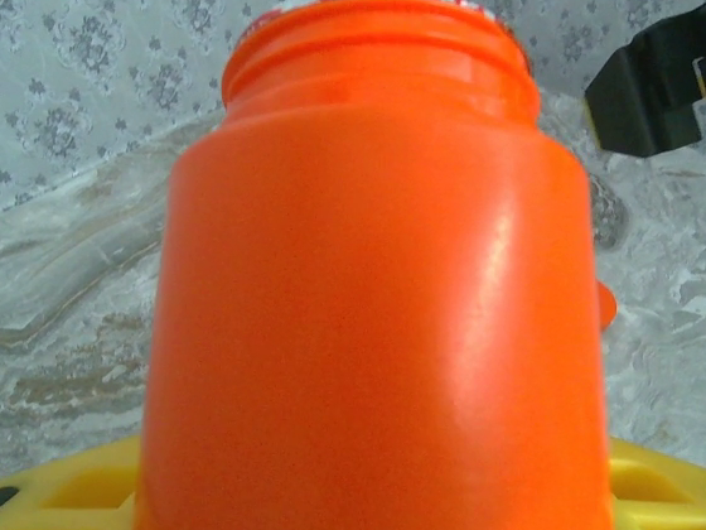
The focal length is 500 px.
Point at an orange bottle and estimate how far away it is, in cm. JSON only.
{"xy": [376, 376], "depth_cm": 4.8}
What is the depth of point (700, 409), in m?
0.346
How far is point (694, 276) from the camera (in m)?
0.429
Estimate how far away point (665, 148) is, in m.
0.258
